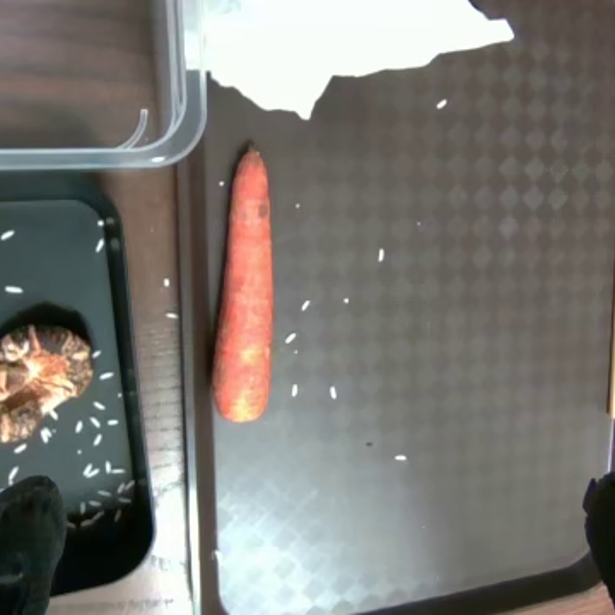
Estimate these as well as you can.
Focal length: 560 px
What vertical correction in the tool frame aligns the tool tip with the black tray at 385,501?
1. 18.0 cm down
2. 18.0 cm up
1.
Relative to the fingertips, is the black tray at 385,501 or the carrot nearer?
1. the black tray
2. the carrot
2.
